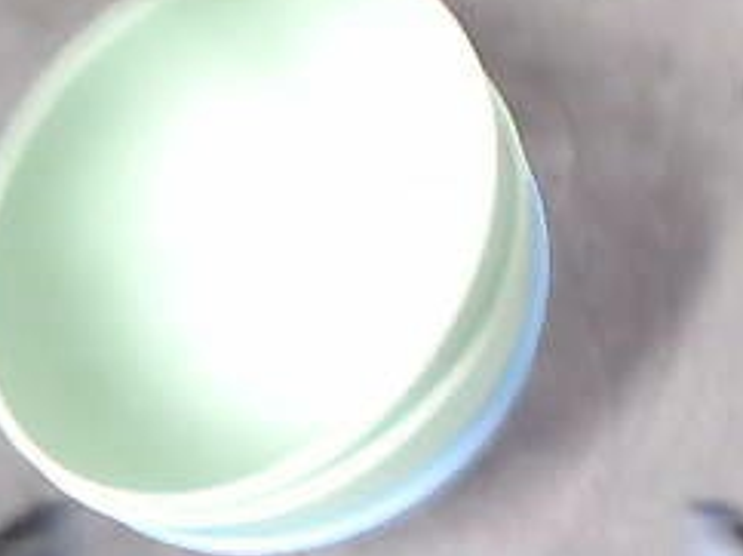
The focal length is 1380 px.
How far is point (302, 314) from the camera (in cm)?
32.6
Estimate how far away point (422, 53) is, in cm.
29.9
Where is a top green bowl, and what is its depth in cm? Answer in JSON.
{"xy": [231, 225], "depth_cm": 33.1}
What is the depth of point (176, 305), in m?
0.327
